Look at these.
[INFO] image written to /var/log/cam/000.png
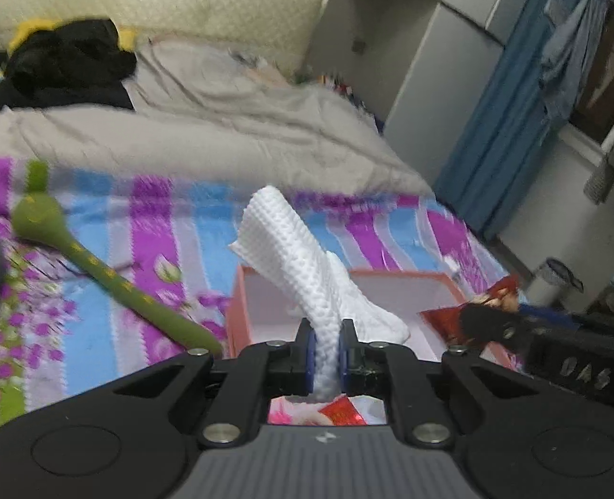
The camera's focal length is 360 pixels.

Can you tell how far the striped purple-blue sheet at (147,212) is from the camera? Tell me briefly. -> About 60.1 cm.
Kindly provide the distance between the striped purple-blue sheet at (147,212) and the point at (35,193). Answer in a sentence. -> My estimate is 23.0 cm.
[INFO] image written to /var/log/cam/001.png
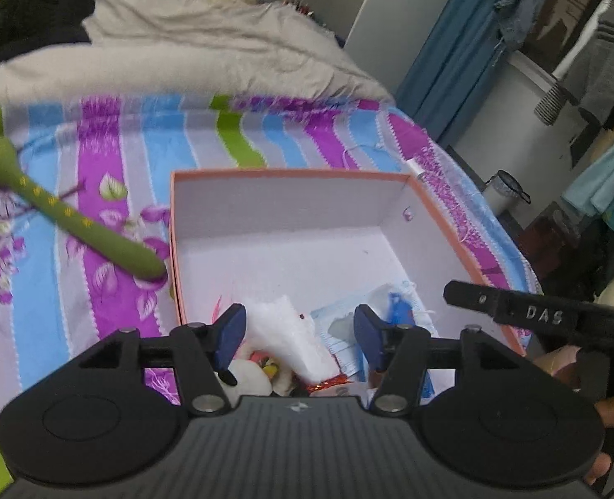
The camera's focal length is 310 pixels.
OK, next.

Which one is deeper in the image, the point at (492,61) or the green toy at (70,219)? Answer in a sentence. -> That would be the point at (492,61).
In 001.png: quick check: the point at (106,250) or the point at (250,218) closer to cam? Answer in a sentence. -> The point at (106,250) is closest.
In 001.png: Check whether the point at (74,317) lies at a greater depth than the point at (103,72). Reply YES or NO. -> NO
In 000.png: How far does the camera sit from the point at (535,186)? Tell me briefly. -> 202.5 cm from the camera.
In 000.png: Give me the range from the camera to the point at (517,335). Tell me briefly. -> About 12.8 cm from the camera.
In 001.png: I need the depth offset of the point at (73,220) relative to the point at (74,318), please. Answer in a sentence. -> It's 4.4 cm deeper.
